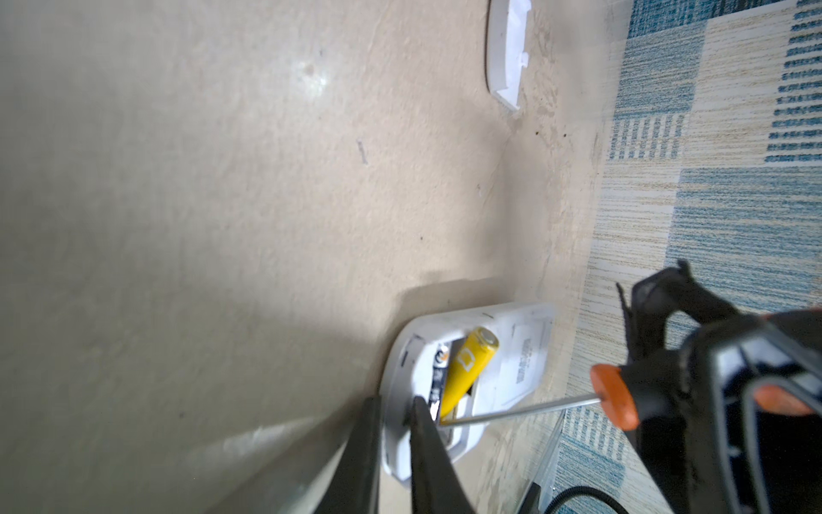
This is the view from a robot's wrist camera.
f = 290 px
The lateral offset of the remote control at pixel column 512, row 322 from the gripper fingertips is 0.055 m to the right.
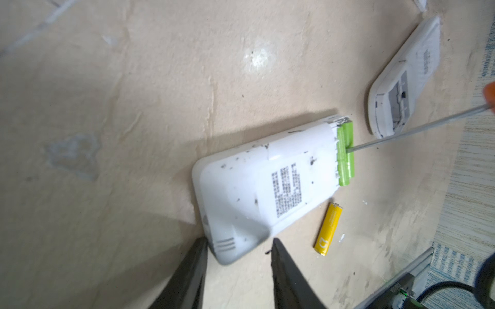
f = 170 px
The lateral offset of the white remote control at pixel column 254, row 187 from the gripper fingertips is 0.010 m to the right.
